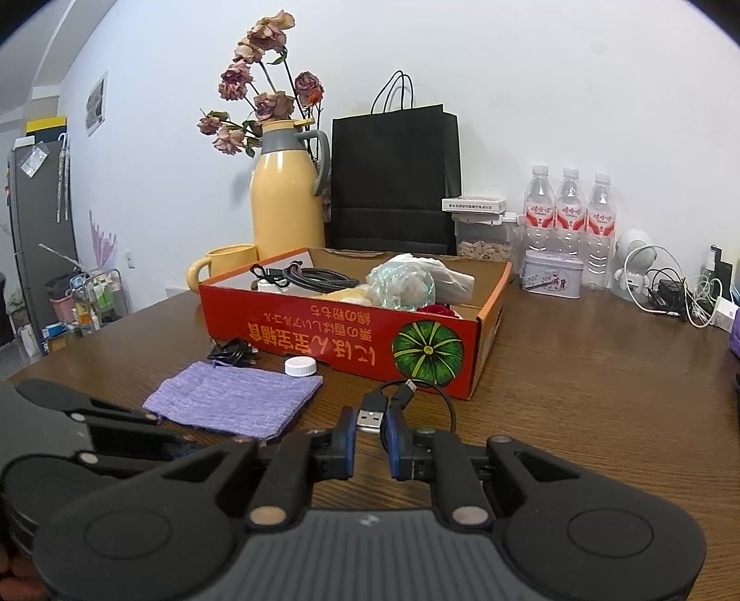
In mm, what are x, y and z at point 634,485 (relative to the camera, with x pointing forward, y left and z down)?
(161, -175, 101)

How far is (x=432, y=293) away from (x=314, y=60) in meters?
0.775

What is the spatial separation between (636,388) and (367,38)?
34.20 inches

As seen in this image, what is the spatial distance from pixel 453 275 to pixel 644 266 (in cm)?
44.9

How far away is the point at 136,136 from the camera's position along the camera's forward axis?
1.103m

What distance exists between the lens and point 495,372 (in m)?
0.310

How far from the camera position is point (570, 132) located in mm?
503

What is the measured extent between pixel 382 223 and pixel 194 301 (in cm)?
38.5

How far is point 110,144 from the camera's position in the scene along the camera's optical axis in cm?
123.4

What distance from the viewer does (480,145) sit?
603 mm

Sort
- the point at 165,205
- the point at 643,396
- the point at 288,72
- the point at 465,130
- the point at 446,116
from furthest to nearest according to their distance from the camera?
the point at 165,205 > the point at 288,72 > the point at 465,130 > the point at 446,116 > the point at 643,396

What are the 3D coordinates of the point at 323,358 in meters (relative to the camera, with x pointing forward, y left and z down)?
(0.323, 0.045, 0.024)

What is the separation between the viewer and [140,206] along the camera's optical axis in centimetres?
123.8

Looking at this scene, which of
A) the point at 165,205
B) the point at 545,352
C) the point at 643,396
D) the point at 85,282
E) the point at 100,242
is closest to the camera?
the point at 643,396

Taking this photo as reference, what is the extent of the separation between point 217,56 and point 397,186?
0.885 m

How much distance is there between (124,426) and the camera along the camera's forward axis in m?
0.132

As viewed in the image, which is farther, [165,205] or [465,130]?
[165,205]

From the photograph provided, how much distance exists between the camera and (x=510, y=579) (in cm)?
3.8

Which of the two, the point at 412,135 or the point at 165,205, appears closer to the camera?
the point at 412,135

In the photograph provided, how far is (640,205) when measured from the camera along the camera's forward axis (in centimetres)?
48.5

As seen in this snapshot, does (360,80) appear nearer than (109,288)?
Yes

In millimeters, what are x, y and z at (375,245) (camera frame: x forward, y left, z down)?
(675, -8, -177)

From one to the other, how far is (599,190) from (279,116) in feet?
2.105
